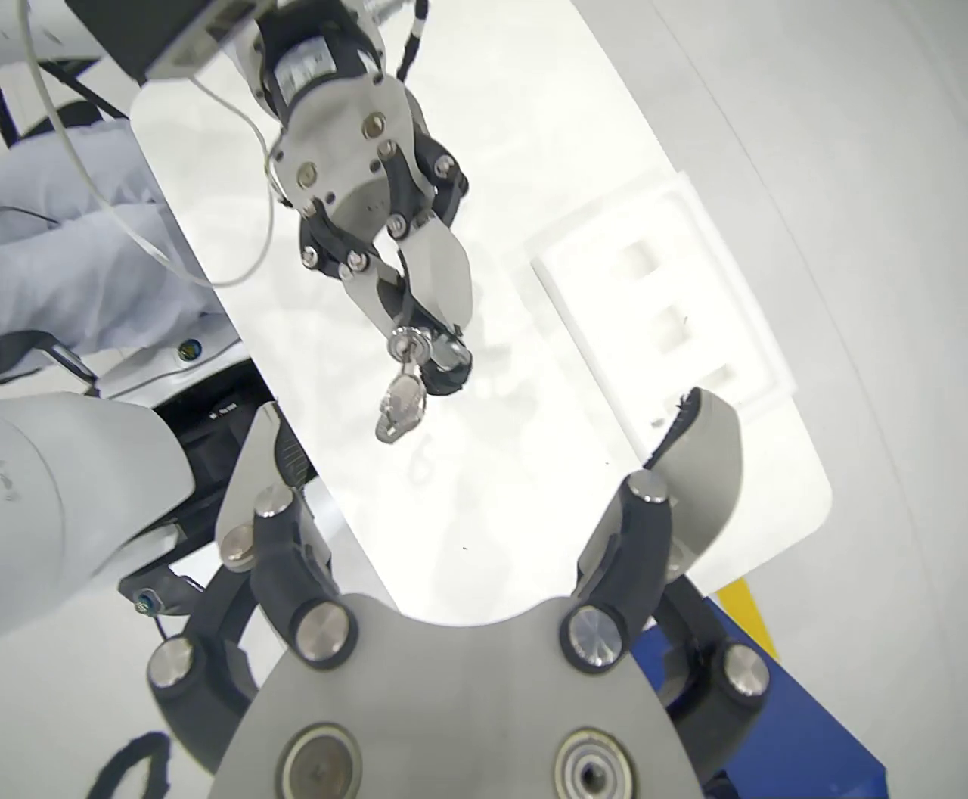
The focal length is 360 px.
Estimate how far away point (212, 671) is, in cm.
6.2
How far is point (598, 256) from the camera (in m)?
0.43
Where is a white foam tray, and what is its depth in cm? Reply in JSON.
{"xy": [665, 303], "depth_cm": 43.2}
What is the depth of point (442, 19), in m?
0.44
